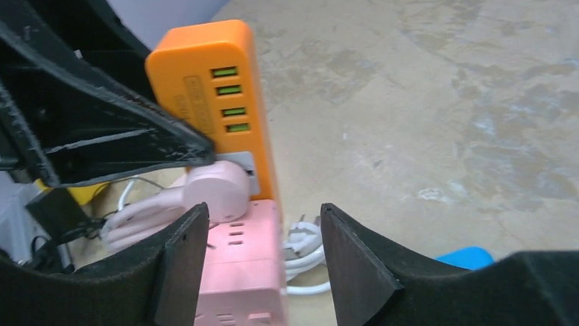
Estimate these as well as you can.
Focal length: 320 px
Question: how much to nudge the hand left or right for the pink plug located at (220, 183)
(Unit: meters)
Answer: 0.023m to the left

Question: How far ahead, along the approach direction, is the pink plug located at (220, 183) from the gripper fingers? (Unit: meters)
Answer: 0.021m

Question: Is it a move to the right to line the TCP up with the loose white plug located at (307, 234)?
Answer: yep

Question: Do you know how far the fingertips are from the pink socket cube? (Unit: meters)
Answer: 0.036m

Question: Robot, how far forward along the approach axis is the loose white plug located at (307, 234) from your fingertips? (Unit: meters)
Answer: 0.085m

